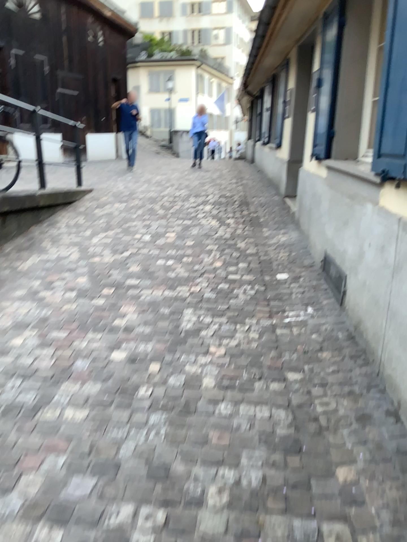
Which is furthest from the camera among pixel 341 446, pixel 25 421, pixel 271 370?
pixel 271 370

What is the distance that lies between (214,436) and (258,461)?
8.9 inches

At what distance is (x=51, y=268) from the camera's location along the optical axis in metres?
3.77

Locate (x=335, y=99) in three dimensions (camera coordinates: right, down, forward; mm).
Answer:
(1053, -1319, 3570)

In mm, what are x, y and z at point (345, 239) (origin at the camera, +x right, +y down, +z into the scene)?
(948, -171, 2975)

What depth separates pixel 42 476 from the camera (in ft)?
5.65

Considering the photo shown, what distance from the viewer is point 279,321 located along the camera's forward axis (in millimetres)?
2955

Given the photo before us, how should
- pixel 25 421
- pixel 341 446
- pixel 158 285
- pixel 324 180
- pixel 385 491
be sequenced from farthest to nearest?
pixel 324 180 → pixel 158 285 → pixel 25 421 → pixel 341 446 → pixel 385 491

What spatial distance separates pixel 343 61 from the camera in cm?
348

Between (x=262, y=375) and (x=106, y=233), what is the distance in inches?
115

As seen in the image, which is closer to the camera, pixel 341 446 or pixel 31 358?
pixel 341 446

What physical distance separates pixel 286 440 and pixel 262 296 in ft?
4.92

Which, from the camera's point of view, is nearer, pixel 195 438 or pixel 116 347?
pixel 195 438

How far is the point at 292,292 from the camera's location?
11.1 feet

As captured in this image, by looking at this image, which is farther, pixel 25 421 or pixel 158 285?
pixel 158 285

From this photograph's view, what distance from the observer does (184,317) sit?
9.83ft

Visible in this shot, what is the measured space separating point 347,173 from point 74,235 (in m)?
2.83

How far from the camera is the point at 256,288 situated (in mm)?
3482

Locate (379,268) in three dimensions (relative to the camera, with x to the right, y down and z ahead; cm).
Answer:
(94, 2, 238)

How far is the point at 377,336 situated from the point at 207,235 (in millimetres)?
2665

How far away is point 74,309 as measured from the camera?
10.1ft

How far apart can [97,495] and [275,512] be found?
0.65 meters

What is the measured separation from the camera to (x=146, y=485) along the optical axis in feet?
5.54
